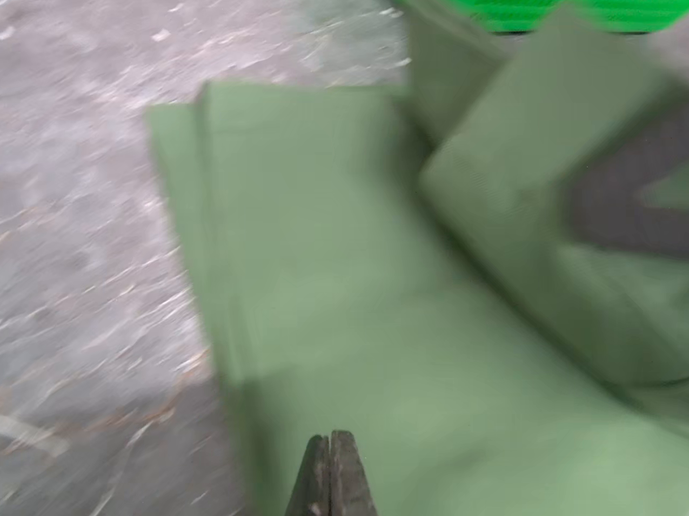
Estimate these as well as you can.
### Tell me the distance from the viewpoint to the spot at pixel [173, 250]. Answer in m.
around 0.149 m

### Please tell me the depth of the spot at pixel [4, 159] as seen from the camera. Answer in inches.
around 5.8 in

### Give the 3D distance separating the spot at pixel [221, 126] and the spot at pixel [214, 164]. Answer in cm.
around 2.4 cm

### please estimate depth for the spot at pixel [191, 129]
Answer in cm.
around 17.8 cm

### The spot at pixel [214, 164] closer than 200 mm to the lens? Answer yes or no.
yes

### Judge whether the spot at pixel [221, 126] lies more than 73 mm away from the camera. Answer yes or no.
yes

